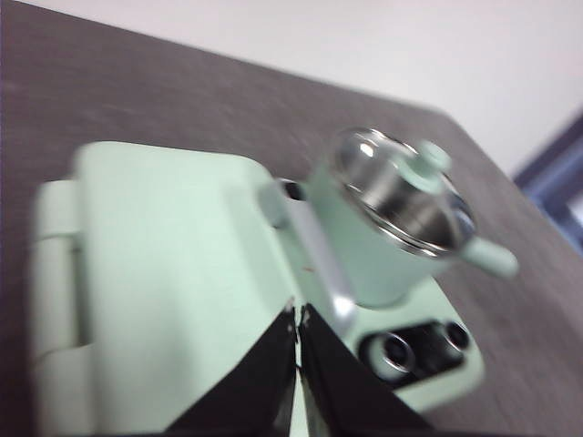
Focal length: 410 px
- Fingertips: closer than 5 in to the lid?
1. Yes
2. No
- 2
